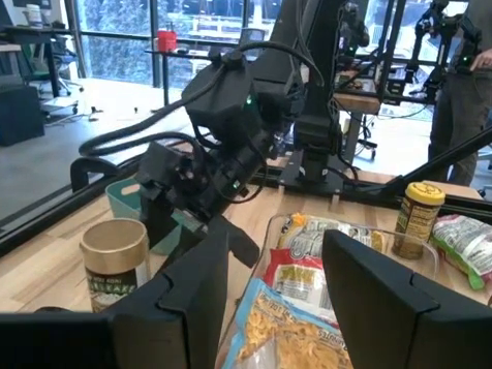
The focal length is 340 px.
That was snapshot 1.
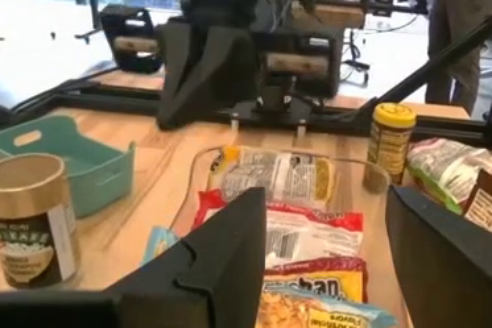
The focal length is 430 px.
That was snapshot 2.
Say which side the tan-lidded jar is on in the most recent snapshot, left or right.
left
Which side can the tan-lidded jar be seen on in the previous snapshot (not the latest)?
left
